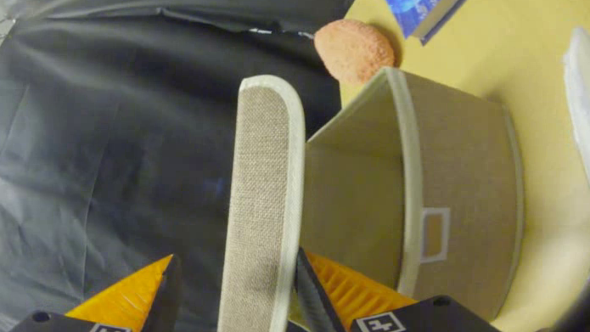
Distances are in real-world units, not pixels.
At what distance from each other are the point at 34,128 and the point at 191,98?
57.5cm

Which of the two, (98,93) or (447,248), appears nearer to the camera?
(447,248)

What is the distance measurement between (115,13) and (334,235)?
1048 millimetres

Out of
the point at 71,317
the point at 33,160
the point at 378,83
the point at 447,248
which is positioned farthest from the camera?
the point at 33,160

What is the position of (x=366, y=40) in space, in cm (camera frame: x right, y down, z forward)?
(13.6, -24.6, 43.3)

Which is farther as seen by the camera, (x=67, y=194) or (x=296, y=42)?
(x=296, y=42)

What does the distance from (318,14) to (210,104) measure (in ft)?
1.565

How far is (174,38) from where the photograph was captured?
2.418ft

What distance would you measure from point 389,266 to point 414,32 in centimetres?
39.9

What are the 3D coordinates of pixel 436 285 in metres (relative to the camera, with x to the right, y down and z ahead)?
(0.105, 0.096, 0.162)

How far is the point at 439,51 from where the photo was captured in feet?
1.136

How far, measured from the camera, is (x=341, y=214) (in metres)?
0.376

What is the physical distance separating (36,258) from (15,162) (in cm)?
38.5

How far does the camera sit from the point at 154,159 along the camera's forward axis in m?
0.687

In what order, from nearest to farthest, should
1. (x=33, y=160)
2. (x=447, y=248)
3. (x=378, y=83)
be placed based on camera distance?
(x=447, y=248)
(x=378, y=83)
(x=33, y=160)

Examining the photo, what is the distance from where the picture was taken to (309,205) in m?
0.363

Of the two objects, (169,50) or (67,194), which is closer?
(67,194)

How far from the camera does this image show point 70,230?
600 millimetres

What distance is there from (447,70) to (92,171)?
87.3 cm

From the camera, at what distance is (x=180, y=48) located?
74.2cm

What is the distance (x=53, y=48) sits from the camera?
0.661 meters

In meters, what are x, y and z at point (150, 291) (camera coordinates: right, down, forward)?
(-0.056, 0.062, 0.094)

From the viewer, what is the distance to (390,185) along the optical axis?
41.4 centimetres
